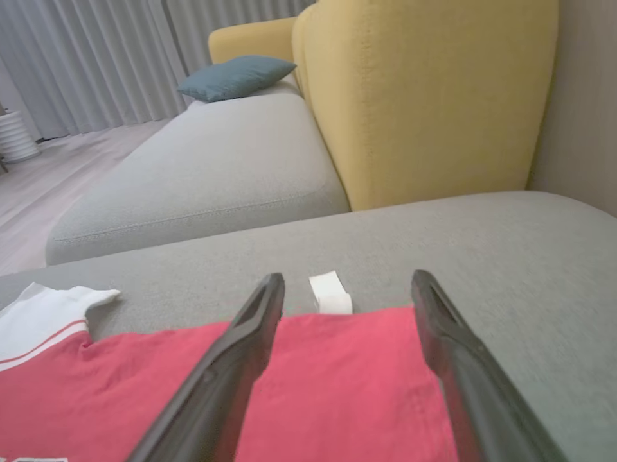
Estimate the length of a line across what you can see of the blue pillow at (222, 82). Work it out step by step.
True size ≈ 56.5 cm
Edges: (182, 94), (291, 62)
Size in the image = sqrt((291 - 182)^2 + (94 - 62)^2) = 114 px
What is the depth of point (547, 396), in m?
0.18
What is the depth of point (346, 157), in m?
0.57
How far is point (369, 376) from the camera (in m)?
0.20
